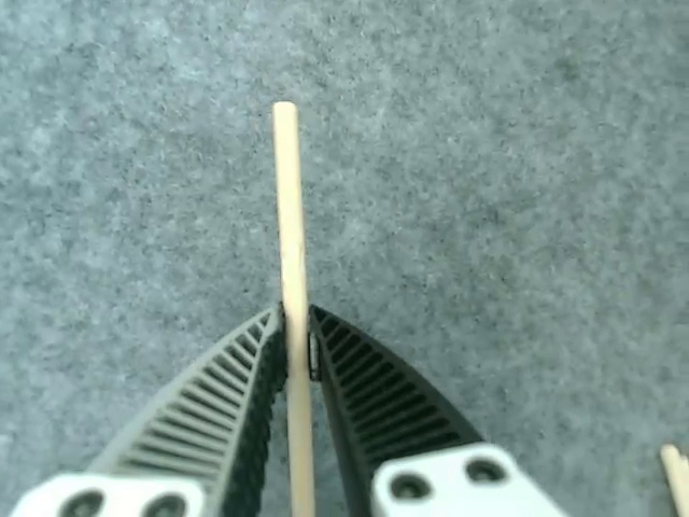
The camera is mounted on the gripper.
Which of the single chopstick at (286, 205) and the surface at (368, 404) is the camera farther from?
My answer is the single chopstick at (286, 205).
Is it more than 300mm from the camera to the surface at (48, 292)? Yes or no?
No.
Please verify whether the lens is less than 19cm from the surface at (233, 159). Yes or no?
Yes.
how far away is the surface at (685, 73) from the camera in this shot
Its depth is about 17.5cm.
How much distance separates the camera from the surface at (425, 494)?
Around 7.2cm.
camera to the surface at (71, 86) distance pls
Estimated at 13.3cm.
